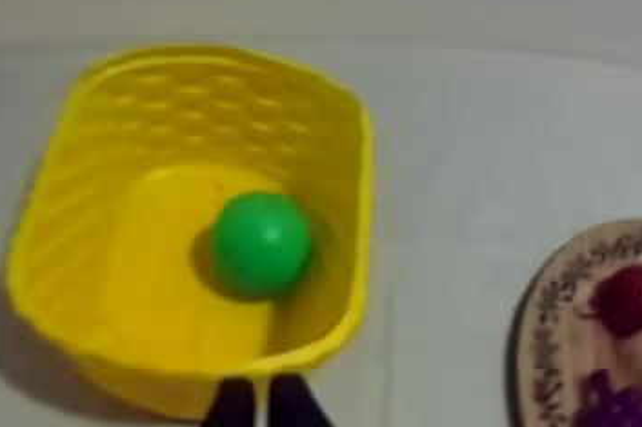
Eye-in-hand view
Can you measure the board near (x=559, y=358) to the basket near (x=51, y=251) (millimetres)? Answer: About 352 millimetres.
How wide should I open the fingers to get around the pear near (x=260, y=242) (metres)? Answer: About 0.066 metres.
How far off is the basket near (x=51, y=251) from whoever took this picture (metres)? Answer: About 0.406 metres.
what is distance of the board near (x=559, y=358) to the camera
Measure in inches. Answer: About 18.3 inches.
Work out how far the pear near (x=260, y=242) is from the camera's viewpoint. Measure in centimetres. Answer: About 45.1 centimetres.
